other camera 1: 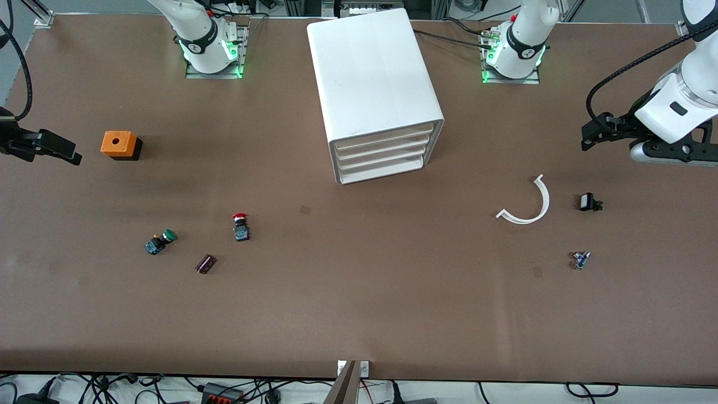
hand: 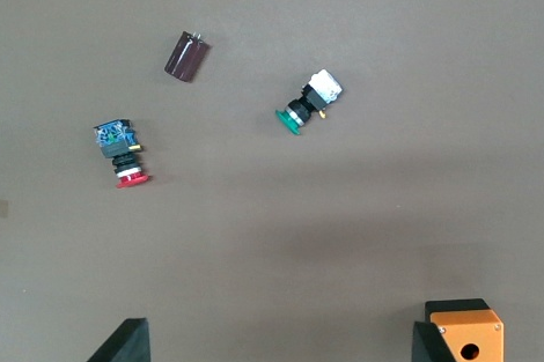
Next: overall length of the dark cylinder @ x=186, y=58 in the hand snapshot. 5.4 centimetres
